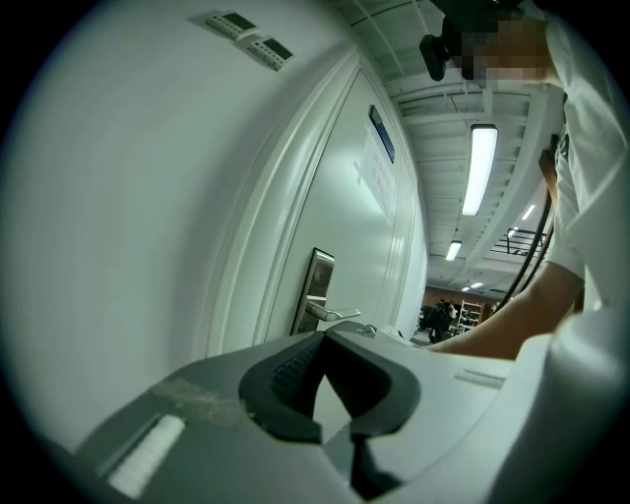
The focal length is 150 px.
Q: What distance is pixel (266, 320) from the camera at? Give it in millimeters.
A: 242 mm
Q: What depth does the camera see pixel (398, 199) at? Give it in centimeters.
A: 72.3 cm
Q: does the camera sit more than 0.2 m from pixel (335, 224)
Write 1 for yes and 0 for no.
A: 1
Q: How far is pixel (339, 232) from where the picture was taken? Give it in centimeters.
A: 37.3 cm
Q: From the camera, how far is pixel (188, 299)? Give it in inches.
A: 5.9 in
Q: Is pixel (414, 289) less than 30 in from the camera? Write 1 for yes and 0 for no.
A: 0
